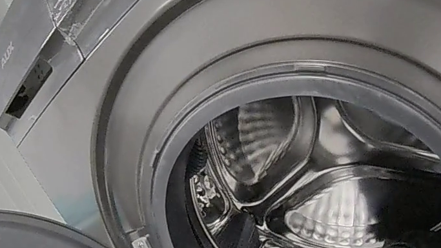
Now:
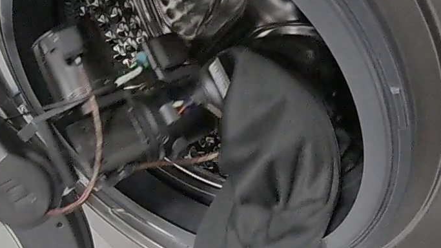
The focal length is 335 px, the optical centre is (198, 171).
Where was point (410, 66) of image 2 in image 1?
out of view
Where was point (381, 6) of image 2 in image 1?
out of view
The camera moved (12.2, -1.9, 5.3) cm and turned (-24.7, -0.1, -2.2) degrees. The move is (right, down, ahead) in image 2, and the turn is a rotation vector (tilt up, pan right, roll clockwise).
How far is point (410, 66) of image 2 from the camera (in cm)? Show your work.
Match in image 1: out of view, so can't triangulate
Depth by eye: about 11.4 cm
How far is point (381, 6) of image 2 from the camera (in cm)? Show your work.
Match in image 1: out of view, so can't triangulate
Depth by eye: about 10.5 cm
